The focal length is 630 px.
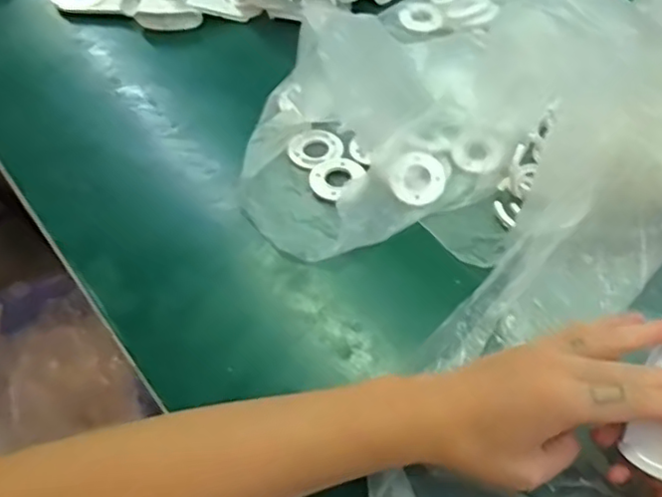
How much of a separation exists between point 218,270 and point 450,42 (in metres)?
0.294

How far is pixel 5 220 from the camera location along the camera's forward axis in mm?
1592

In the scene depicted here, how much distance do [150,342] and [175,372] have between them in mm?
29

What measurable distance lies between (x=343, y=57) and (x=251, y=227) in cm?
14.5

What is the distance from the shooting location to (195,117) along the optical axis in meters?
0.592

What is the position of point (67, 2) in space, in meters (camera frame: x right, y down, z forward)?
(-0.250, -0.240, 0.697)

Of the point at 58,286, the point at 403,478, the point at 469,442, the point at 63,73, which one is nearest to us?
the point at 469,442

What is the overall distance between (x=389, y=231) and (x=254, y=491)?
0.728 feet

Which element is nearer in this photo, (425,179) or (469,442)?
(469,442)

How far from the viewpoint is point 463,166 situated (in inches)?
20.25

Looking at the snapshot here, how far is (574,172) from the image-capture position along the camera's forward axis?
0.430 metres

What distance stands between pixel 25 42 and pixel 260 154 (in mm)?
286

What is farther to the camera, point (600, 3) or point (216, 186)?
point (216, 186)

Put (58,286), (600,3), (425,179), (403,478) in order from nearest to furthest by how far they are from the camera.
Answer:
(403,478)
(600,3)
(425,179)
(58,286)

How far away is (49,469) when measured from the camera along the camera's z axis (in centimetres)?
33.7

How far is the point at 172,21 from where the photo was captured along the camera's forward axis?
66.0 cm

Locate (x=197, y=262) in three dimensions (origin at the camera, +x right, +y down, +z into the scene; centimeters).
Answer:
(-9.3, 1.1, 48.8)

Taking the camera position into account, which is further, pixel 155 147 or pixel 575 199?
pixel 155 147

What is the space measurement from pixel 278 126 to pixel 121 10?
0.234m

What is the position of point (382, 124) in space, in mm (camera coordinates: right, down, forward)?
(42, -93, 478)

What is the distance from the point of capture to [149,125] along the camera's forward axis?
587mm

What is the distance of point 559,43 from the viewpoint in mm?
408

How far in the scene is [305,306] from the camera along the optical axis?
454 mm
